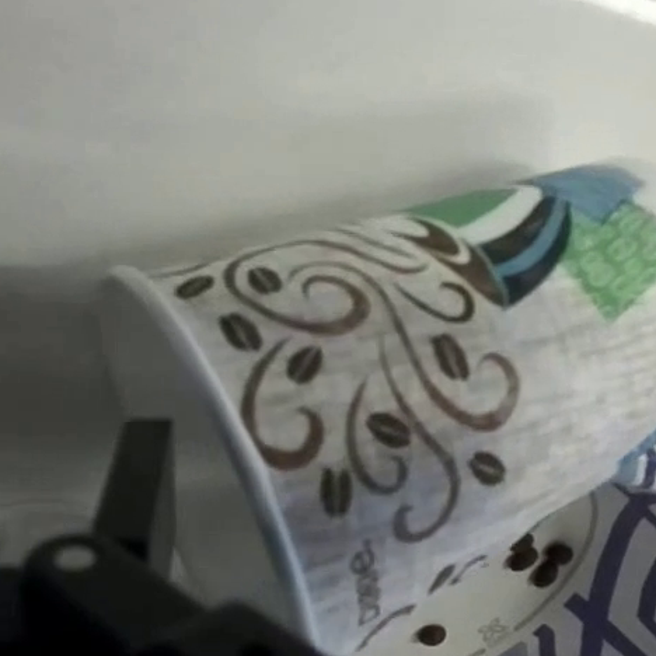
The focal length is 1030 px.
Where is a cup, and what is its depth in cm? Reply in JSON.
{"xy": [414, 369], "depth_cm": 16.9}
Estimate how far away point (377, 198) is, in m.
0.228
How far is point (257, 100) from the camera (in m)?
0.205
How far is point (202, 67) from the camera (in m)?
0.198
